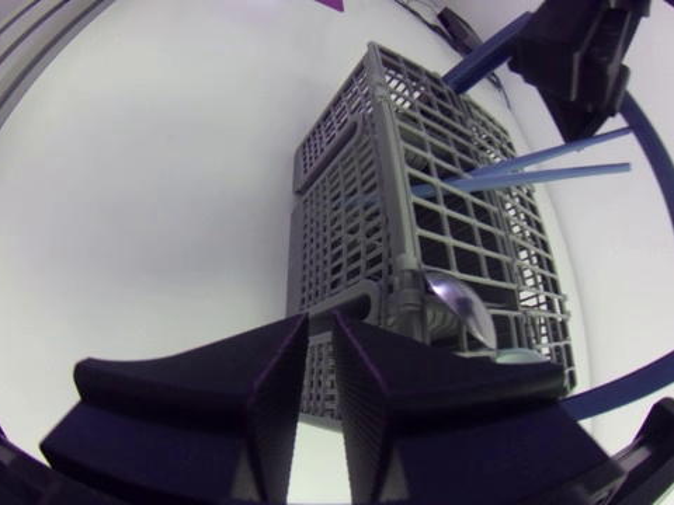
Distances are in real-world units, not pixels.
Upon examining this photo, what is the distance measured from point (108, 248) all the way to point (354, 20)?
0.538 metres

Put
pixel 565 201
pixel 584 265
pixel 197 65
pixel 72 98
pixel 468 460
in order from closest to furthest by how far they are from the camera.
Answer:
pixel 468 460 < pixel 72 98 < pixel 197 65 < pixel 584 265 < pixel 565 201

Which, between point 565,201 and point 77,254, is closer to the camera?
point 77,254

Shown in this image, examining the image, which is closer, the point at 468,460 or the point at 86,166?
the point at 468,460

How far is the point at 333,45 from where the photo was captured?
377 millimetres

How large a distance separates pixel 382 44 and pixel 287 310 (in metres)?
0.490

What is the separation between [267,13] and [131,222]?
35.0 cm

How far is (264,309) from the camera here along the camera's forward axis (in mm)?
198

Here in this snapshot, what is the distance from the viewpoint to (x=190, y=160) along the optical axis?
0.207m

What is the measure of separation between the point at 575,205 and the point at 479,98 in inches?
12.87

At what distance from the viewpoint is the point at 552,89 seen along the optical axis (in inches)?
2.84

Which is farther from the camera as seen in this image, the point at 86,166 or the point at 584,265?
the point at 584,265

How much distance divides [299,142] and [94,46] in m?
0.232

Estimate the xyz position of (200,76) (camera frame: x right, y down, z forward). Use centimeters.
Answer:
(-12.4, -16.0, 24.0)

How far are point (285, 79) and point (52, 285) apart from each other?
0.284 meters

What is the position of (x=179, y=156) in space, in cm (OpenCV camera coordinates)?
(-11.5, -6.9, 20.4)

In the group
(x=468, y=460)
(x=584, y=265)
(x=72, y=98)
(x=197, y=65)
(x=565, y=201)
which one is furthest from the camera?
(x=565, y=201)

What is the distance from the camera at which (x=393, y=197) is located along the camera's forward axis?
11.9 centimetres

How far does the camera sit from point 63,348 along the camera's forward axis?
123 millimetres

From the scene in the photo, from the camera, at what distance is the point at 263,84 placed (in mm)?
275

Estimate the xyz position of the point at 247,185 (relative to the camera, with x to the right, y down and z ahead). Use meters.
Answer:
(-0.066, -0.049, 0.226)

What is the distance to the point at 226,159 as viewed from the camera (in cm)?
22.4

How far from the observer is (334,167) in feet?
0.618
